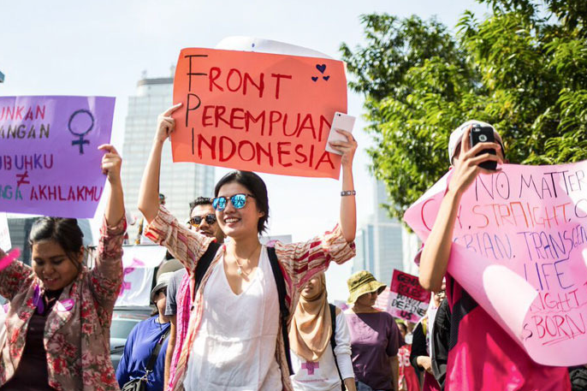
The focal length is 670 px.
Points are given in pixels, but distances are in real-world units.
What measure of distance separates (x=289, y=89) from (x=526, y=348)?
1.87 m

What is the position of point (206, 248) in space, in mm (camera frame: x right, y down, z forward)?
(-443, 270, 3417)

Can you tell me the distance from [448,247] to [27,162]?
6.93 feet

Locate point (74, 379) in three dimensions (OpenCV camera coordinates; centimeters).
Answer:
(-99, 83, 302)

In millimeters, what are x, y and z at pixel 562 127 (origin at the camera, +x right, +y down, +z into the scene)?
(3764, -950, 9481)

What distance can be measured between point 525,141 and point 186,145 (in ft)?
26.1

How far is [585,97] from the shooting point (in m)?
8.94

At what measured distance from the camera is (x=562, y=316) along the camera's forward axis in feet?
9.50

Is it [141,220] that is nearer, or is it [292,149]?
[292,149]

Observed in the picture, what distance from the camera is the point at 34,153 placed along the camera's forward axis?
3.38 m

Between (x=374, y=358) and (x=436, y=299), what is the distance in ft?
2.84

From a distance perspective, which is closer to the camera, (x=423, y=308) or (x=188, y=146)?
(x=188, y=146)

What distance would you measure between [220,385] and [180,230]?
782 millimetres

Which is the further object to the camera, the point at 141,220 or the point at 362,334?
the point at 141,220

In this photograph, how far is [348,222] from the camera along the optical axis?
132 inches

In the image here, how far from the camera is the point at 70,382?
3.00 m

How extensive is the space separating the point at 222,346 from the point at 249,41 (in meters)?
1.76

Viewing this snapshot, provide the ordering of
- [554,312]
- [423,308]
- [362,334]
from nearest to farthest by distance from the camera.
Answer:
[554,312] → [362,334] → [423,308]

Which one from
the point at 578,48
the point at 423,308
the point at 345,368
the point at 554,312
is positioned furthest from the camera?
the point at 423,308

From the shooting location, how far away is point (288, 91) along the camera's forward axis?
3774mm

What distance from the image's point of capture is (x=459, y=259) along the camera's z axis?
2.89 meters

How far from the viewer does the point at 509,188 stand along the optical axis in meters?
3.19

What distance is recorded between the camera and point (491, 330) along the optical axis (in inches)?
111
